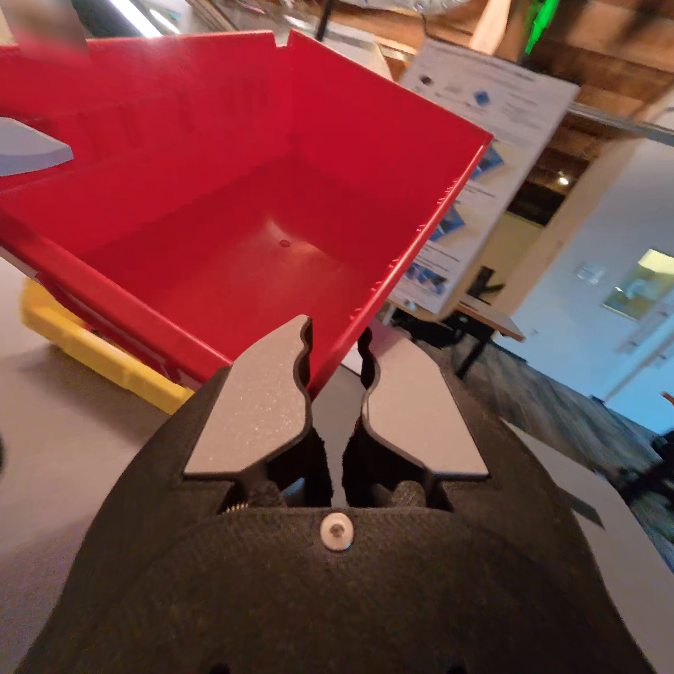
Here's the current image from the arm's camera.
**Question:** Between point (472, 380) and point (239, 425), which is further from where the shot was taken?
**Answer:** point (472, 380)

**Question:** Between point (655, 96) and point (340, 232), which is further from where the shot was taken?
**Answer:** point (655, 96)

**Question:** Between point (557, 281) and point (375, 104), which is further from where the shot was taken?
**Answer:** point (557, 281)

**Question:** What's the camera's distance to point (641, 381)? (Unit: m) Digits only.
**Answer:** 3.79

